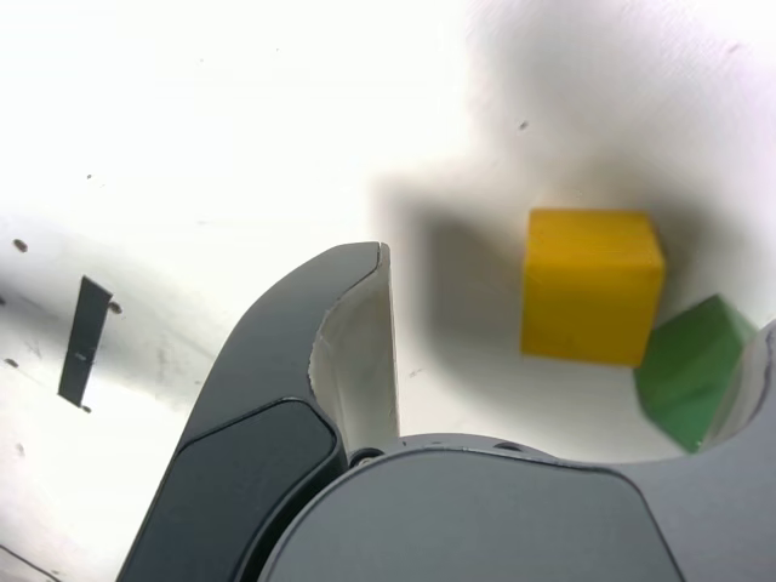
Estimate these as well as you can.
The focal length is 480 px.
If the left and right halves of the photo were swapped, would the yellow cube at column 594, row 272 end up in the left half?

Yes

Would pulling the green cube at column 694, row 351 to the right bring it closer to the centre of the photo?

No

